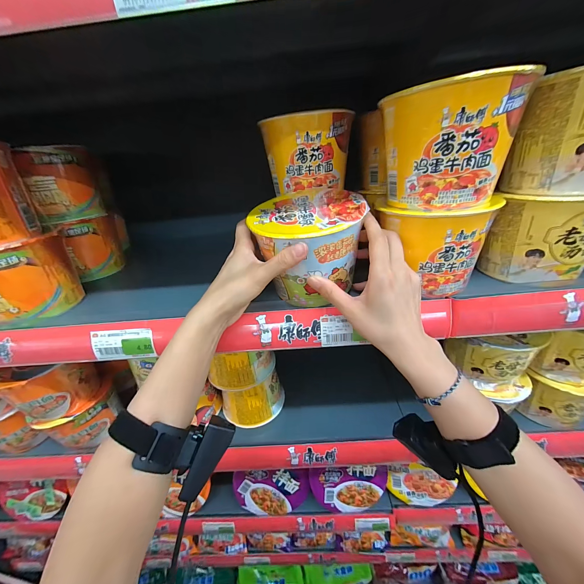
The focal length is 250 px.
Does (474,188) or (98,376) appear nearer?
(474,188)

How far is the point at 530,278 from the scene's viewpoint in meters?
0.30

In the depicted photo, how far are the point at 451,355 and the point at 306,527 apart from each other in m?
0.53

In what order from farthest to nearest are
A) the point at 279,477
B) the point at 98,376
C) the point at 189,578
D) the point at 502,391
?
the point at 189,578 → the point at 279,477 → the point at 98,376 → the point at 502,391

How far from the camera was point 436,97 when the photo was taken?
8.29 inches

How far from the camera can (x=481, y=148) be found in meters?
0.22

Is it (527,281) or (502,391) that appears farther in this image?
(502,391)

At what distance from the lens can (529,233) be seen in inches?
10.94

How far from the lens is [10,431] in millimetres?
450

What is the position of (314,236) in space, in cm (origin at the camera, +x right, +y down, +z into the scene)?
(2.1, -5.2, 23.6)

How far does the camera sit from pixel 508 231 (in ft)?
0.96

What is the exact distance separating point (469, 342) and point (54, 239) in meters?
0.59

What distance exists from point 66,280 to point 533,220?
1.920 ft

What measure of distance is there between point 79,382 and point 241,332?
342mm

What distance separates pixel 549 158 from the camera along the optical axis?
24.8 centimetres

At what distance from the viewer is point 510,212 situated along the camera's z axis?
0.28 meters

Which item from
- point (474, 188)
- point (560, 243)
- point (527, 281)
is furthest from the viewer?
point (527, 281)

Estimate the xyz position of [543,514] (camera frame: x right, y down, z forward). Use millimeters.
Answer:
(214, 189, 213)

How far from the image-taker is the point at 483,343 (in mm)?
351

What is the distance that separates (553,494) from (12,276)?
0.60 metres

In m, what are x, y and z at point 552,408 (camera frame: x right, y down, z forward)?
(0.431, 0.193, 0.413)

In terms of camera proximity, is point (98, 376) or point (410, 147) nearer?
point (410, 147)

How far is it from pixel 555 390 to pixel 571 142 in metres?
0.37
